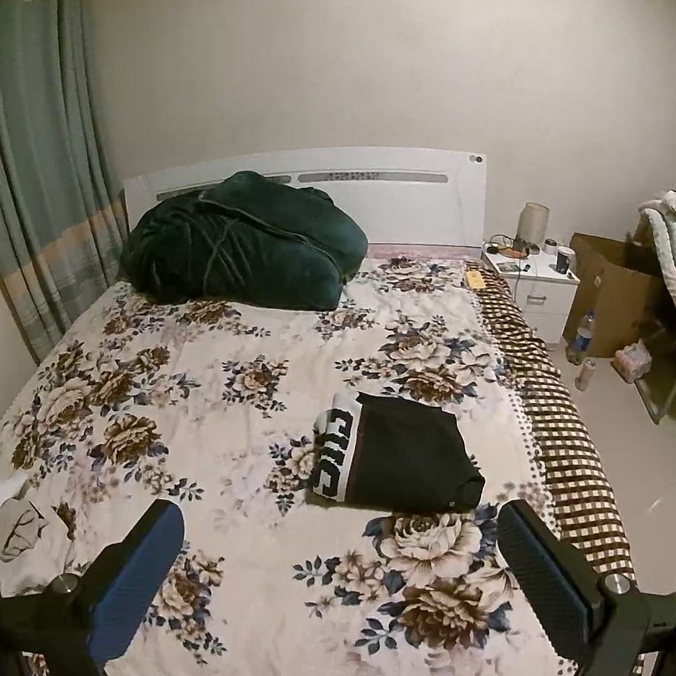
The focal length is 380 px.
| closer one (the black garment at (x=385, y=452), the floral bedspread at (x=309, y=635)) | The floral bedspread |
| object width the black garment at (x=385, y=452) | 29.2 cm |
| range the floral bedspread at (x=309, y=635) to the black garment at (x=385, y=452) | 34.6 cm |
